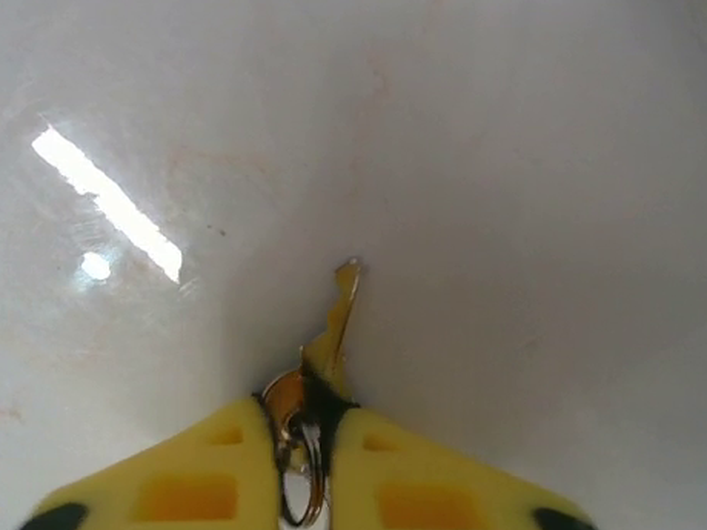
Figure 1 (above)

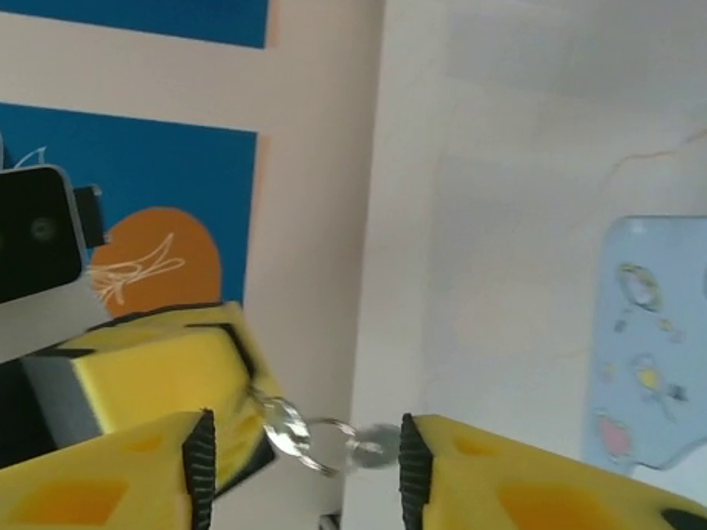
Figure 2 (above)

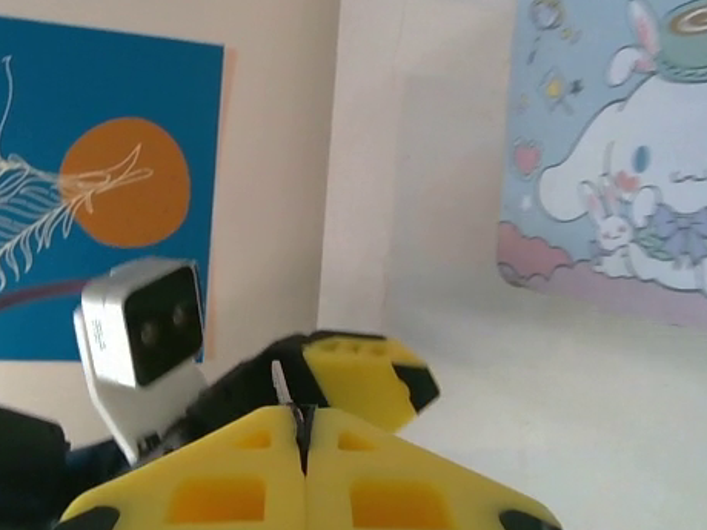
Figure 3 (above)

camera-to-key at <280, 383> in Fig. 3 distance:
28.8 cm.
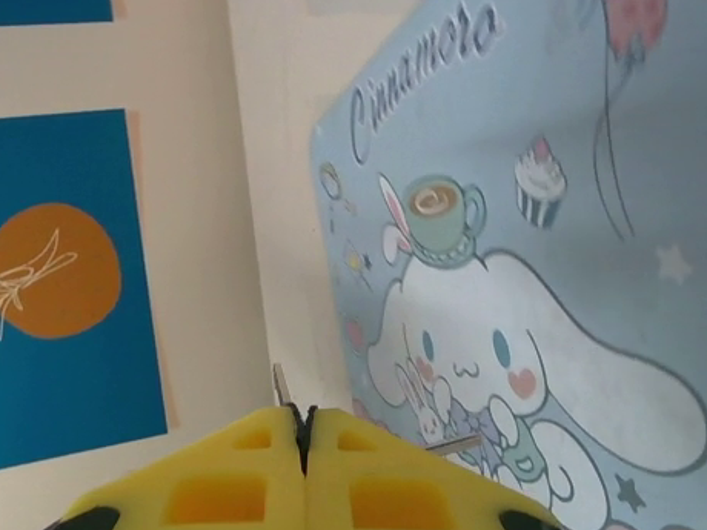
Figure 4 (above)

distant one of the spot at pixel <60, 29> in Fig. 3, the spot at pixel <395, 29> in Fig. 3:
The spot at pixel <60, 29> in Fig. 3.
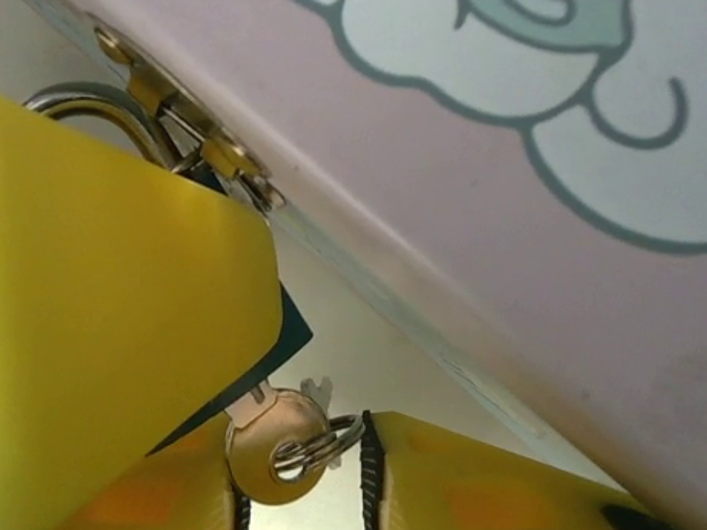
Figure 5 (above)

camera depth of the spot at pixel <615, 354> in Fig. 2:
22.7 cm.
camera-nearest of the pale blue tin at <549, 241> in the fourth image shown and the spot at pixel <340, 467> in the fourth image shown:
The spot at pixel <340, 467> in the fourth image shown.
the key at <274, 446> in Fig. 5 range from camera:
8.4 cm.
